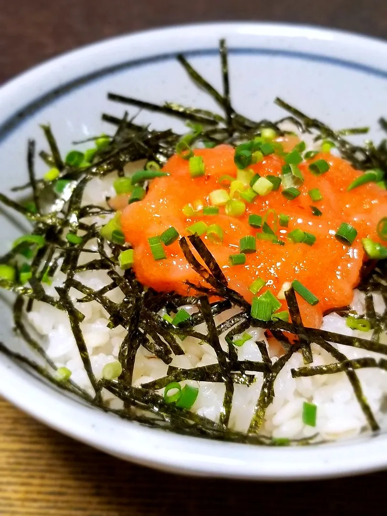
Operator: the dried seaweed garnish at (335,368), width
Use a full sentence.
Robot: The real-world width of the dried seaweed garnish at (335,368) is close to 0.3 cm.
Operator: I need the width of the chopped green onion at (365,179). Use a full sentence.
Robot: The width across the chopped green onion at (365,179) works out to 0.4 cm.
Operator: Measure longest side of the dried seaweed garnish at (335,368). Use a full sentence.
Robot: A ruler laid along the dried seaweed garnish at (335,368) would read about 2.8 cm.
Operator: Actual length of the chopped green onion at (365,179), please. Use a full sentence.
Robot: In the real world, the longest dimension of the chopped green onion at (365,179) is about 1.5 cm.
